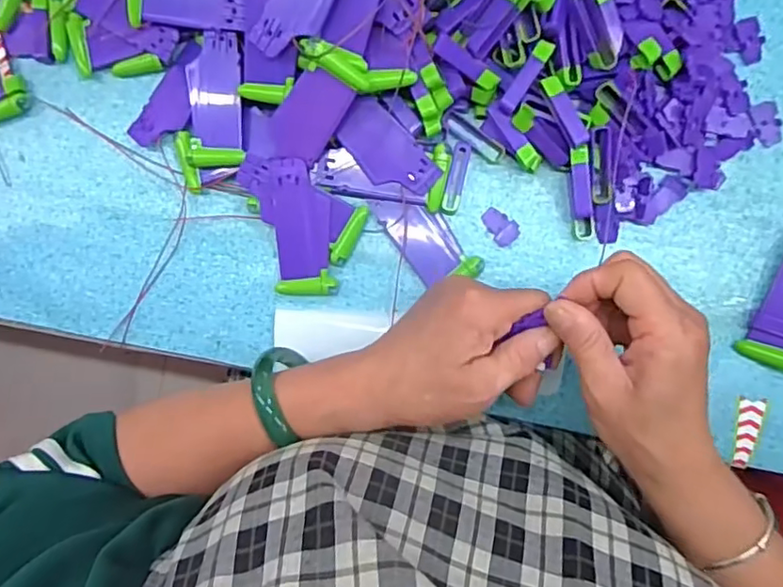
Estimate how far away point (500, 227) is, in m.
0.41
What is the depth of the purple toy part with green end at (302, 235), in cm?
41.3
